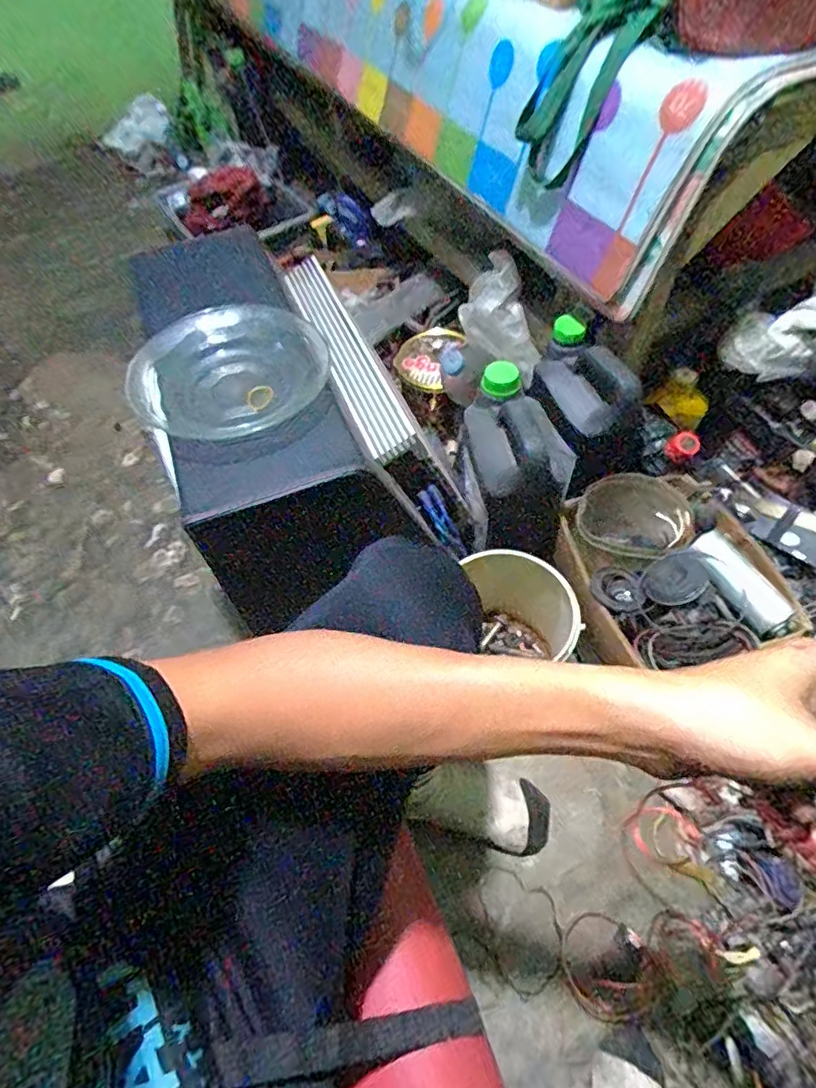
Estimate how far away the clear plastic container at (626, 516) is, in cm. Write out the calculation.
Edges: (573, 520), (693, 520)
True span ~ 16.4 cm
Span in pixels = 693 - 573 = 120 px
Focal length ~ 560 px
Depth = focal length * true span / span in pixels = 560 * 16.4 / 120 = 76.5 cm
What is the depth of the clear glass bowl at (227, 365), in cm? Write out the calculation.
Edges: (130, 406), (324, 341)
True span ~ 22.9 cm
Span in pixels = sqrt((324 - 130)**2 + (406 - 341)**2) = 205 px
Depth = focal length * true span / span in pixels = 560 * 22.9 / 205 = 62.6 cm
